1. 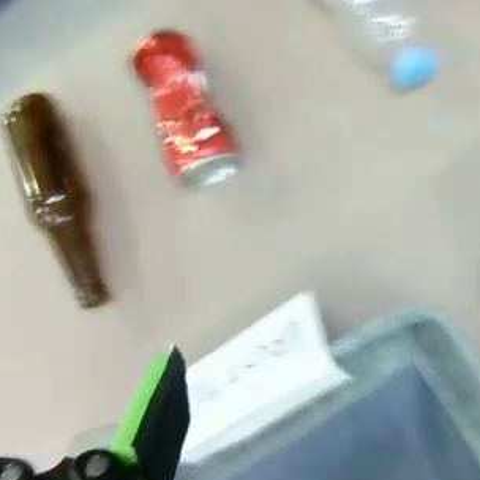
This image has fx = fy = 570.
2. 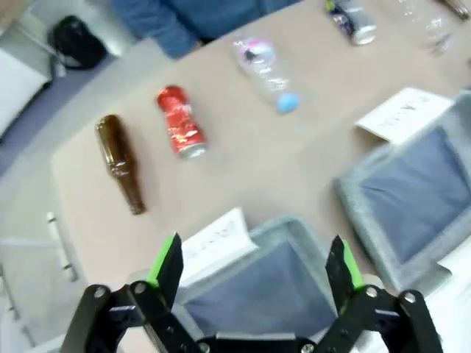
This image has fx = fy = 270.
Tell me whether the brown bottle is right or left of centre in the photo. Left.
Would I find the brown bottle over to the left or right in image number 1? Left.
